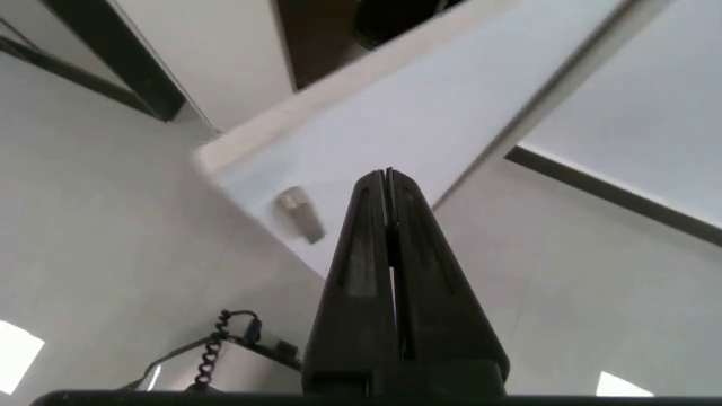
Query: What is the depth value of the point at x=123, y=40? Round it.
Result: 76 cm.
